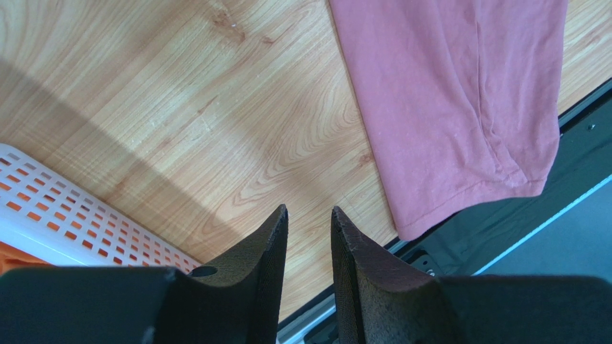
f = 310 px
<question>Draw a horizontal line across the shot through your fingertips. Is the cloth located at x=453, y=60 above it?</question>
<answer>Yes.</answer>
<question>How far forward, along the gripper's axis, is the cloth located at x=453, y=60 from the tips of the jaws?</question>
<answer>Roughly 0.181 m.</answer>
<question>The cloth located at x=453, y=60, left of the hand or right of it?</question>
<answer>Right.</answer>
